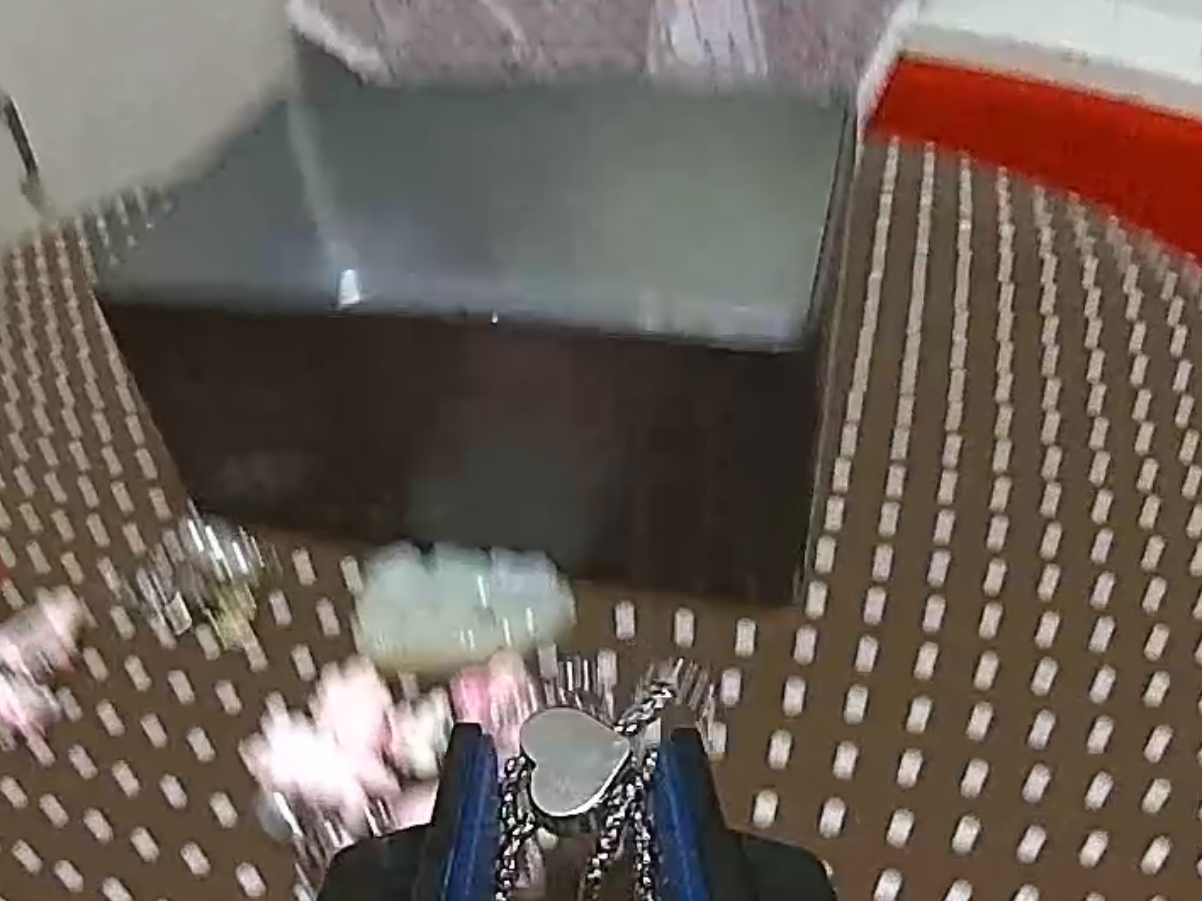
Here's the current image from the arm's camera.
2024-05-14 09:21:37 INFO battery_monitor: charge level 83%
(1) I need the actual distance from the heart pendant at (572,762) to the white-green hair clip at (466,601), not the on-screen one. Use millimetres. Tell me briefly.
Solution: Just about 78 mm.
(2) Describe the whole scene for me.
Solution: A gripper is holding a silver chain with a metal piece over a brown surface covered in rows of small pale dashes. A dark, box-like container sits ahead of it, with several blurry pink, pale green and shiny items nearby. Something red and white is in the upper right corner.
(3) The white-green hair clip at (466,601) — how long is it (millimetres)? Tell me briefly.
Solution: About 43 mm.
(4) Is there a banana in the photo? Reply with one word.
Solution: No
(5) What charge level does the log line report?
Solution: 83%
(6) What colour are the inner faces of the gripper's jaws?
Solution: The inner faces of the jaws are blue.
(7) I'm trying to figure out if the white-green hair clip at (466,601) or the item at (1119,162) is closer to the camera. Which? Tell me briefly.
Solution: The white-green hair clip is closer to the camera.
